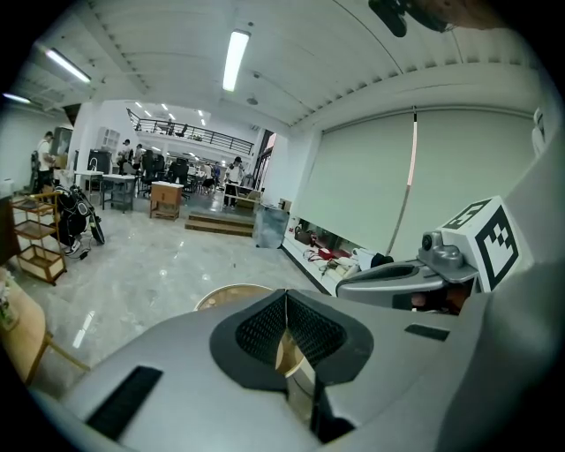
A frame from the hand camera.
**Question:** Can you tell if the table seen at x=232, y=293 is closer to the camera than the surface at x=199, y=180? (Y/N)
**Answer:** Y

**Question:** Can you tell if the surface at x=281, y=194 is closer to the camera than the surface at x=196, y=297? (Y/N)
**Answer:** N

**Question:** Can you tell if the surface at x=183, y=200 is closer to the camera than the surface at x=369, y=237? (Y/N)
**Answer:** N

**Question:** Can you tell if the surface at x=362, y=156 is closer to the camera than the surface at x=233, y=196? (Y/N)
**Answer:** Y

